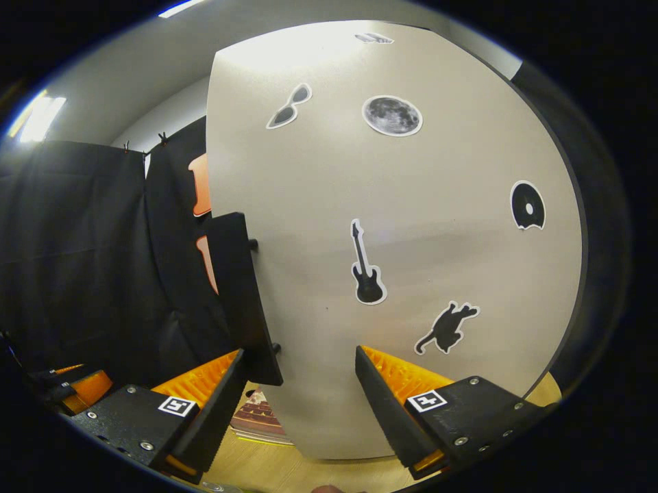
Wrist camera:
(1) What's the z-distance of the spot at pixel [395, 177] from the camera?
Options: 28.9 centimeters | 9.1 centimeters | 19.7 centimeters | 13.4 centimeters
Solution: 13.4 centimeters
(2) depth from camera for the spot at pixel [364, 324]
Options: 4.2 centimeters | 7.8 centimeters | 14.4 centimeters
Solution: 14.4 centimeters
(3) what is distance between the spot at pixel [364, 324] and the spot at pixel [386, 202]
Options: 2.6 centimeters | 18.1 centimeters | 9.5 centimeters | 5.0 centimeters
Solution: 9.5 centimeters
